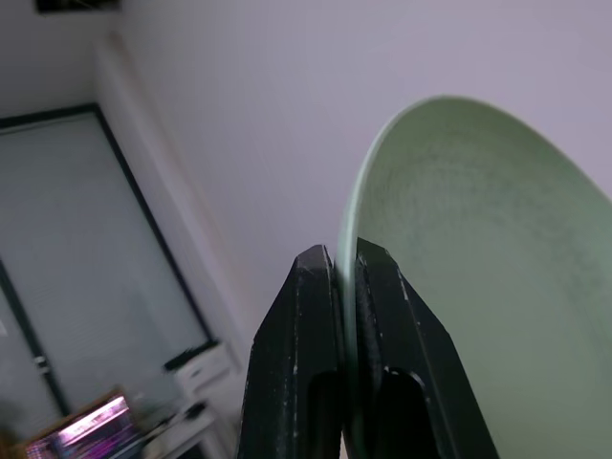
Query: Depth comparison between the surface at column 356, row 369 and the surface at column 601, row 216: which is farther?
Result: surface at column 601, row 216
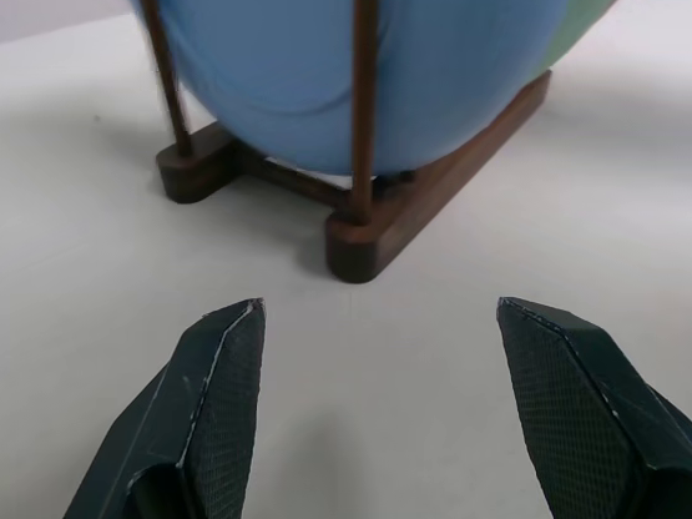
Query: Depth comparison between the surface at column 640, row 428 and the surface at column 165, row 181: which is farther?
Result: surface at column 165, row 181
